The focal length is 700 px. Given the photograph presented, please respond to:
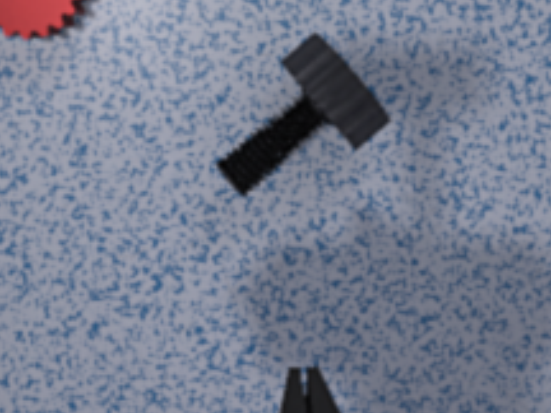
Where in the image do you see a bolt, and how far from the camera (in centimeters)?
(307, 115), 27.8 centimeters

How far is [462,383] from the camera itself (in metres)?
0.347

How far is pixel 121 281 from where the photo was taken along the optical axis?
1.063 feet

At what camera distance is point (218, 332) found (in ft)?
1.093

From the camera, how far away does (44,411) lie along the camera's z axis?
1.109 feet

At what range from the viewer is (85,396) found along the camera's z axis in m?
0.337
